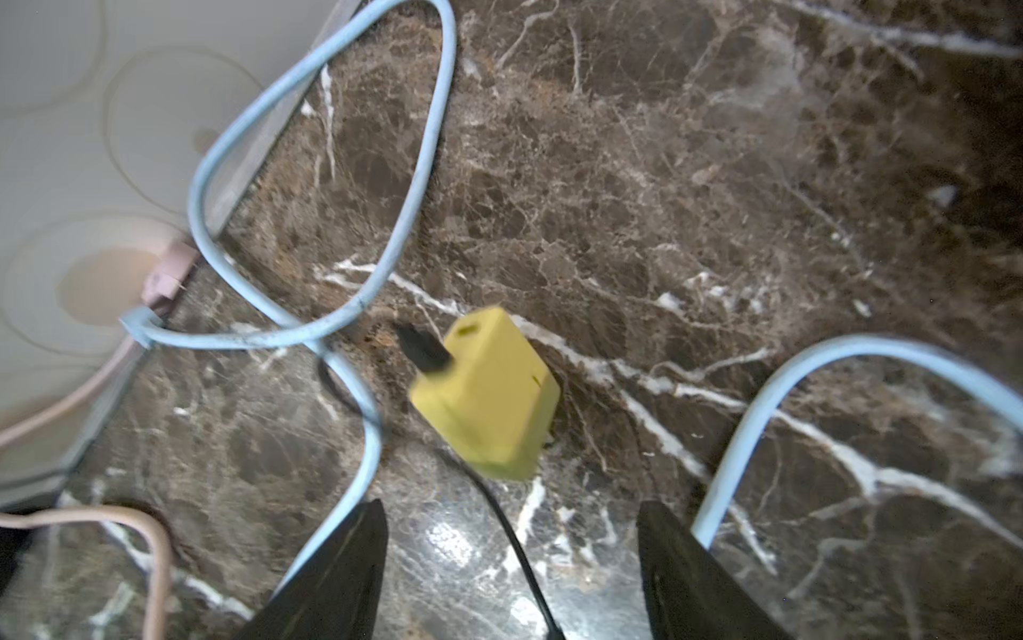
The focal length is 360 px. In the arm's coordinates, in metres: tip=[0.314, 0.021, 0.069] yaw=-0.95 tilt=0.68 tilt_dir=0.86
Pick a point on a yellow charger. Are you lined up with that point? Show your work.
Yellow charger: pixel (487, 393)
Spot straight below the gripper: (533, 472)
Gap right in the image ≈ -0.010 m
Gap up in the image ≈ 0.031 m
Image right, in the arm's axes = (cos(yaw), sin(yaw)) = (cos(-0.95), sin(-0.95)) = (0.582, -0.813)
Image up, in the arm's axes = (-sin(yaw), cos(yaw)) = (0.813, 0.582)
Move = gap right · image right + gap up · image up = -0.010 · (0.582, -0.813) + 0.031 · (0.813, 0.582) = (0.019, 0.026) m
Goal = tip + move = (0.314, 0.021) + (0.019, 0.026) = (0.333, 0.047) m
Distance to move = √(0.019² + 0.026²) = 0.032 m
Lined up (within 0.02 m)? 0.032 ≥ 0.02, so no
